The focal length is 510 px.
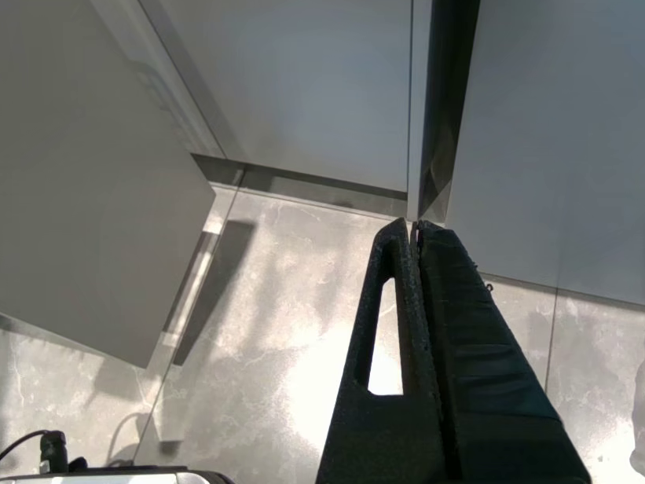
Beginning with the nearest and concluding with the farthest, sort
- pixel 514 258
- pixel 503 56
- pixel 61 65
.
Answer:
pixel 503 56 < pixel 61 65 < pixel 514 258

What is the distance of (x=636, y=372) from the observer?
0.666m

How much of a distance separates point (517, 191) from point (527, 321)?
10.97 inches

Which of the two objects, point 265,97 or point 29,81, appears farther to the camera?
point 265,97

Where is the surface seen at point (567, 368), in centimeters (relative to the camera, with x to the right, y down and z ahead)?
(35.6, 18.4, 68.3)

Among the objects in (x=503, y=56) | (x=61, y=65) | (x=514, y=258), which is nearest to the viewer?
(x=503, y=56)

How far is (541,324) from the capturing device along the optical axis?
71.2 cm

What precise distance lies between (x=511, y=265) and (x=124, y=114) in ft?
1.730

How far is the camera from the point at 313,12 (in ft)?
1.620

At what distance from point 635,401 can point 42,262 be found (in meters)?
0.754

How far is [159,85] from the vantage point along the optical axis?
690 mm

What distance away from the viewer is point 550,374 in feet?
2.251

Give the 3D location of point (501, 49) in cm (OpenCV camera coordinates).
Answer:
(13.7, -14.5, 37.0)

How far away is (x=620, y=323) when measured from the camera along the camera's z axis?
693 millimetres

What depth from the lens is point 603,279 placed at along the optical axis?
639 millimetres

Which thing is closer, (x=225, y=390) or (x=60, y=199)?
(x=60, y=199)

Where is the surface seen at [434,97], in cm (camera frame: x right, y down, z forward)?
(13.1, -16.4, 56.8)

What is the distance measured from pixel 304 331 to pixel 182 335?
192 millimetres

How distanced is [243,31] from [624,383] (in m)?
0.677

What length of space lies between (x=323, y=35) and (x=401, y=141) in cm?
17.8

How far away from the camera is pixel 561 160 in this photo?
1.496ft

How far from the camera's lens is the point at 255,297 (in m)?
0.808

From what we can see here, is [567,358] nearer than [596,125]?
No
